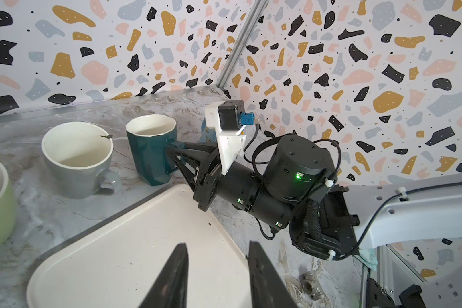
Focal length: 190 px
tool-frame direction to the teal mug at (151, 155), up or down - down
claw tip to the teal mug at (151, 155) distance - 10 inches
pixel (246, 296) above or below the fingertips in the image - below
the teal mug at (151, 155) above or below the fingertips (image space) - above
